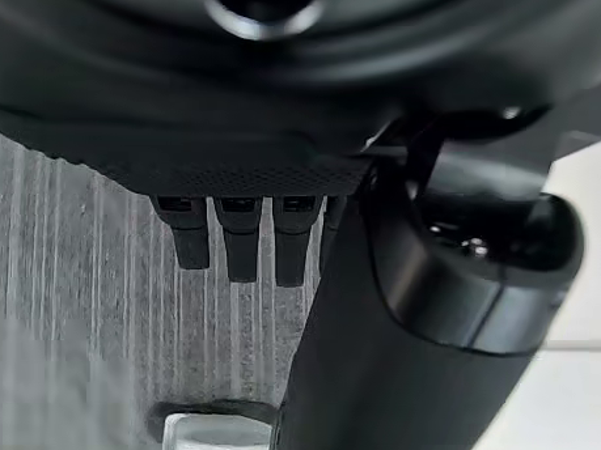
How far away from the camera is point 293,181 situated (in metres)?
0.078

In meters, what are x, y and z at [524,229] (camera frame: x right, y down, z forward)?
(0.034, 0.001, 0.064)

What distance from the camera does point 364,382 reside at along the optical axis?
68 millimetres

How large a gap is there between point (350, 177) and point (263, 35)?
0.032 meters

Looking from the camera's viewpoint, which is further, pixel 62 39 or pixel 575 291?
pixel 575 291

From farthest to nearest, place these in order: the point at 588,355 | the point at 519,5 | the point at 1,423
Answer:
the point at 1,423, the point at 588,355, the point at 519,5

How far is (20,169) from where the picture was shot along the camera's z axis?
0.510m

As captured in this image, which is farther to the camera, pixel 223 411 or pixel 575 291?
pixel 223 411

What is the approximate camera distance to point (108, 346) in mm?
494

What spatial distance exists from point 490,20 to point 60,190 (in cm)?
57.8

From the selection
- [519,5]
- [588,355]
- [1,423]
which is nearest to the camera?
[519,5]

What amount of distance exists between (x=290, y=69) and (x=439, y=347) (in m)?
0.045

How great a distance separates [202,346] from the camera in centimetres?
51.9

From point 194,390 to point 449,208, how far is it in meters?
0.526

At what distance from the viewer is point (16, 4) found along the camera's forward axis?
0.045m

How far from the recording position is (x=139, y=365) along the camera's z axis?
1.634 feet

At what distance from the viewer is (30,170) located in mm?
512

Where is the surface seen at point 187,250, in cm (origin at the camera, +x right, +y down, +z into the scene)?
(-4.6, 1.0, 15.9)

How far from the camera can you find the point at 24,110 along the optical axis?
5.6 cm

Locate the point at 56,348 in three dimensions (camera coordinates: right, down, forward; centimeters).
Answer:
(-31.8, 16.0, 48.1)

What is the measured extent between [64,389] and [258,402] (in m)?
0.255

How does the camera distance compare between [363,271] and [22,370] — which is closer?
[363,271]

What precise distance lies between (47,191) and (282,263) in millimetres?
479
